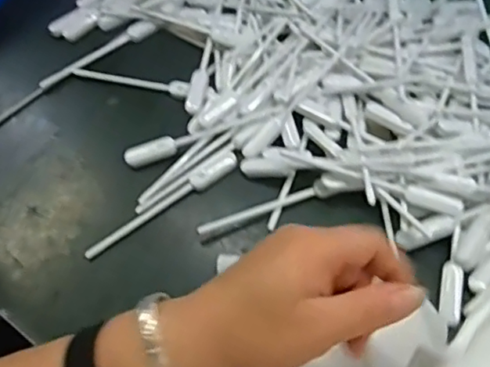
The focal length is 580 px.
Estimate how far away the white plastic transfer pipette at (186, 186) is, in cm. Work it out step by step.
Endpoints: (85, 259), (235, 154)
True size ≈ 15.1 cm
Size in pixels = √((235 − 85)² + (259 − 154)²) = 183 px
Distance from the camera = focal length × true size / size in pixels = 580 × 15.1 / 183 = 47.9 cm
